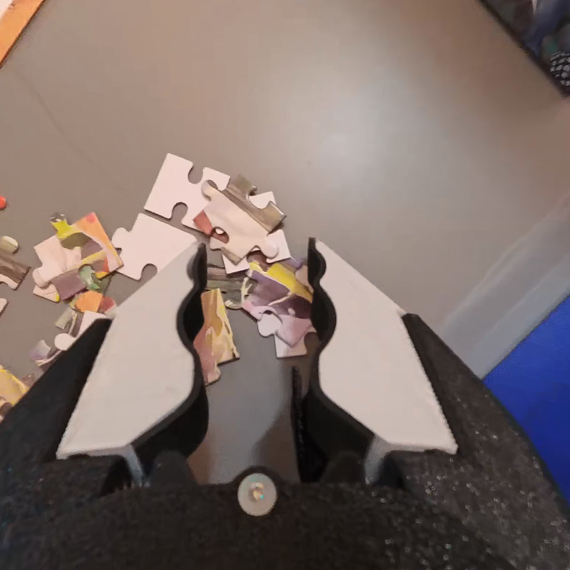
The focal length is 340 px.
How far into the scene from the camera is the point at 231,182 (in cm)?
16.7

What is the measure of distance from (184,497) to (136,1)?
0.229 m

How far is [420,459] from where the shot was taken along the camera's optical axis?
63mm

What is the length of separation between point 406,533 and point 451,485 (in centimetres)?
1.4

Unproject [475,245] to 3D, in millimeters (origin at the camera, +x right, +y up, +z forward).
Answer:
(89, 19, 168)

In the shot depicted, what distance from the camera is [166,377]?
0.074m

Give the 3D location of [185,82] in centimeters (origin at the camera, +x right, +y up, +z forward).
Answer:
(-5.2, 10.5, 16.9)

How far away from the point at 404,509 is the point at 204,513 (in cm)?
2.9

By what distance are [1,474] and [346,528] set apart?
0.057m

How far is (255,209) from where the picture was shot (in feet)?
0.542

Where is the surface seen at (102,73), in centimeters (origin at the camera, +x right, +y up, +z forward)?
(-9.7, 11.1, 16.8)

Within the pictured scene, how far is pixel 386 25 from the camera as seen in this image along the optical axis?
0.571 ft

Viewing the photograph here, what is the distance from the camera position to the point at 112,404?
6.7 centimetres

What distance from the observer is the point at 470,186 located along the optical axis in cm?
17.0

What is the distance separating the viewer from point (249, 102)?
0.556 ft

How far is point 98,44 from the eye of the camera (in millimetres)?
169
